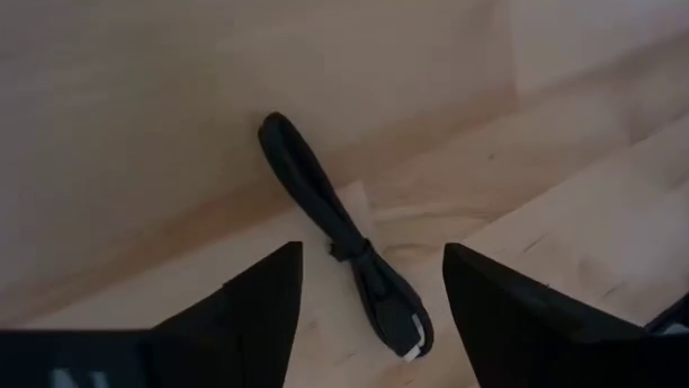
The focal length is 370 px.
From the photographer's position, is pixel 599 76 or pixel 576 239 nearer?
pixel 599 76

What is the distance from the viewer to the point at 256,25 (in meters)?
0.109

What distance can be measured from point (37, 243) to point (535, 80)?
19.2 centimetres

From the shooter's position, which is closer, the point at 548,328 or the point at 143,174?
the point at 548,328

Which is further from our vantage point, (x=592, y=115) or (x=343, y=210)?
(x=592, y=115)

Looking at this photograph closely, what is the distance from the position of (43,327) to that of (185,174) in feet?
0.201

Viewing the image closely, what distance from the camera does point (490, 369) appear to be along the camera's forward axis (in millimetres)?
79

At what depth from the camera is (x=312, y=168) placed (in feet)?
0.398

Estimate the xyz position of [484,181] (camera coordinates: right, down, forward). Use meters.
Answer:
(0.063, -0.006, 0.165)

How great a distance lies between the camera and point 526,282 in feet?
0.253

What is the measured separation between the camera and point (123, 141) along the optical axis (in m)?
0.102

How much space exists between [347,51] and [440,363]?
0.158 meters

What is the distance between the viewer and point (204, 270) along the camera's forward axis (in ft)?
0.400

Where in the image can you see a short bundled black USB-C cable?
(319,200)

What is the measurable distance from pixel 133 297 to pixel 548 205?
0.625ft

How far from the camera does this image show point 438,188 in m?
0.154

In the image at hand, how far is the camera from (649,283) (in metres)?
0.261

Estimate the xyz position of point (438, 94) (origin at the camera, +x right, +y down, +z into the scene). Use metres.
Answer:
(0.036, -0.039, 0.141)
